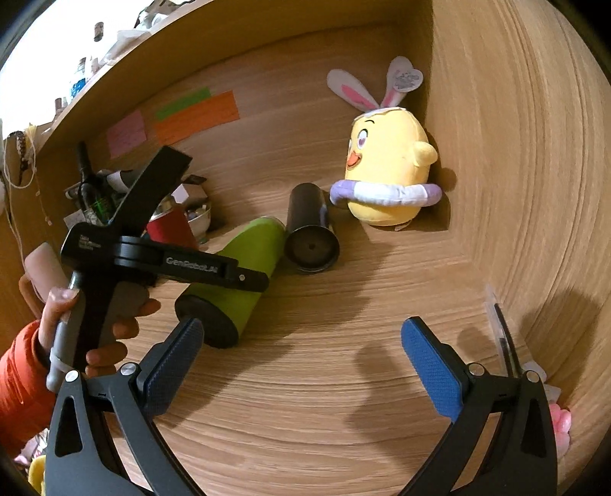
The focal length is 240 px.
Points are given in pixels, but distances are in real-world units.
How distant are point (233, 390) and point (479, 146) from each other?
32.1cm

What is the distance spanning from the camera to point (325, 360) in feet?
0.573

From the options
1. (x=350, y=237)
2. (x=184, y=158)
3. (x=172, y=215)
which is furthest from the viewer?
(x=350, y=237)

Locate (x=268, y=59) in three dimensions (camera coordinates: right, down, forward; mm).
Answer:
(-60, -357, 322)

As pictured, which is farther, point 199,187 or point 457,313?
point 199,187

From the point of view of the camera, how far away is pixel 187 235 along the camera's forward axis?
1.019ft

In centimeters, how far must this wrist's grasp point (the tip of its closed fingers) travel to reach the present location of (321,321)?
9.0

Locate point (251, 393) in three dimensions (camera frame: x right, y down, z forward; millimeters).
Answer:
(-39, 110, 157)

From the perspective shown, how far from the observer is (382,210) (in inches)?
11.32

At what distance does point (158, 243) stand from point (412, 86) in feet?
1.188

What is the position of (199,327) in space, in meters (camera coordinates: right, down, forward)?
(-0.050, 0.037, 0.105)

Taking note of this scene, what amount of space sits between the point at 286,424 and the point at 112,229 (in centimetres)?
17.4

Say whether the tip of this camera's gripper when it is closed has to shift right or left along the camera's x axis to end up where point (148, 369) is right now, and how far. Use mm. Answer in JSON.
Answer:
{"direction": "left", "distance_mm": 57}

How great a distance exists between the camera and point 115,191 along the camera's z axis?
364mm

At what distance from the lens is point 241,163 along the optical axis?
442 mm

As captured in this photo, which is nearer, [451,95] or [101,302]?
[101,302]

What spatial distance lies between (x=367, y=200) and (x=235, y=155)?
0.984 ft

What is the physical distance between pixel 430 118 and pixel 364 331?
0.309m

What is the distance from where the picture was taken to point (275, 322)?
223 millimetres

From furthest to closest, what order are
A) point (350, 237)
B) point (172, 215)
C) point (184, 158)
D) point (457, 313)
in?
point (350, 237) > point (172, 215) > point (457, 313) > point (184, 158)

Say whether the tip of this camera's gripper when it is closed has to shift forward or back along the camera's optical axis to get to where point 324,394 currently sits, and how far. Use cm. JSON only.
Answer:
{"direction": "forward", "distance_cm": 1.9}

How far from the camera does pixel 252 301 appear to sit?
21.8 cm

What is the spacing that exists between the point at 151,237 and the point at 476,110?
0.431 metres

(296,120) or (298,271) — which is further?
(296,120)

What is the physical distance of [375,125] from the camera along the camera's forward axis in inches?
10.63

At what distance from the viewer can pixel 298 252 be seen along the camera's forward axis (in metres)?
0.278

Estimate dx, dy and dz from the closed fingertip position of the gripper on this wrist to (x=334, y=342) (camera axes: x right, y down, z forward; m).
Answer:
(0.027, 0.040, 0.060)
